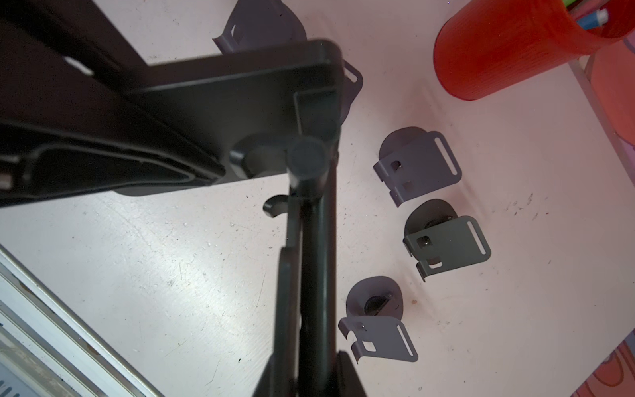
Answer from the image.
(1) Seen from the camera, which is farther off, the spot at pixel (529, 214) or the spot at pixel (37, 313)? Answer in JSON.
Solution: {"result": "spot at pixel (529, 214)"}
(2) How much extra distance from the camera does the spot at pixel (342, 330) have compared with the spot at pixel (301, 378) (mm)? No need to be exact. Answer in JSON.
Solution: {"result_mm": 276}
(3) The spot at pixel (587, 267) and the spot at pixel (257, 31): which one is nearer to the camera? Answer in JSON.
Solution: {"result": "spot at pixel (257, 31)"}
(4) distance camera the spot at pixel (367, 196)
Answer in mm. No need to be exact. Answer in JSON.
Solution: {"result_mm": 365}
